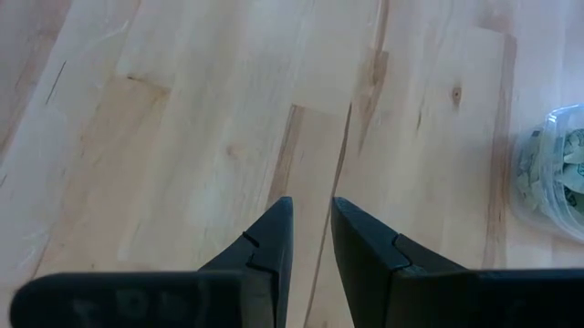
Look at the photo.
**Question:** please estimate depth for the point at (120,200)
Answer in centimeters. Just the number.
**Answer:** 19.8

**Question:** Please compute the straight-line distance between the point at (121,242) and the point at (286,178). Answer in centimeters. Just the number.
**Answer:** 11.8

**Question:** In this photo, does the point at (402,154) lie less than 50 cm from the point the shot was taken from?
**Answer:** Yep

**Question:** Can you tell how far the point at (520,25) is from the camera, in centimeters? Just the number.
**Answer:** 25.6

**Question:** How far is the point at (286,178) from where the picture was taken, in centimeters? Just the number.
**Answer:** 21.3

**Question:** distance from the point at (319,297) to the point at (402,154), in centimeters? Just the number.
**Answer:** 12.0

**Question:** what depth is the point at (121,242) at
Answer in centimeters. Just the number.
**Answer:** 19.4

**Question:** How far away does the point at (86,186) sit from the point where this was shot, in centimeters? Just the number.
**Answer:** 19.8

